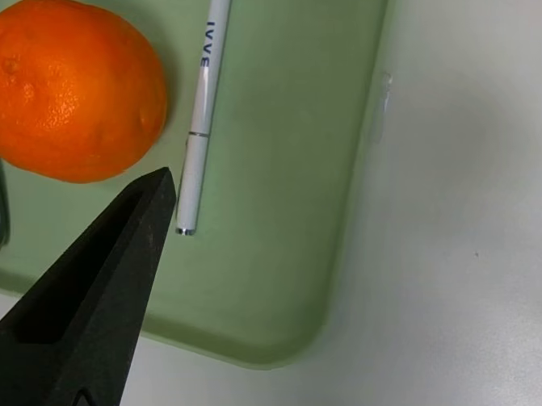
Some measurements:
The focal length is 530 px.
the surface at [314, 91] z-depth: 235 mm
the surface at [409, 22] depth value: 223 mm
the surface at [196, 328] range from camera: 258 mm
